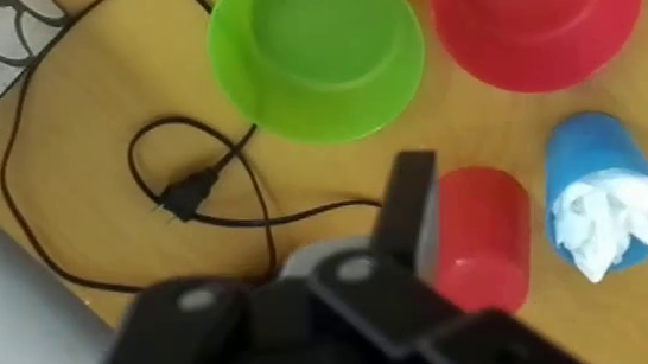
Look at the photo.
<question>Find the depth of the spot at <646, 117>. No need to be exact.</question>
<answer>544 millimetres</answer>
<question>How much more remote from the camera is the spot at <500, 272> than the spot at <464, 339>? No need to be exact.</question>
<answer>427 millimetres</answer>
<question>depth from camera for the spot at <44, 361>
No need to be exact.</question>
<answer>663 millimetres</answer>
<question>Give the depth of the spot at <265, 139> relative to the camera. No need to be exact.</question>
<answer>579 millimetres</answer>
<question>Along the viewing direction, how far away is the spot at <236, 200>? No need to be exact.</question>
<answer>606 millimetres</answer>
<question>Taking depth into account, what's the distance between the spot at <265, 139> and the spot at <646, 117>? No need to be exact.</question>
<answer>248 millimetres</answer>
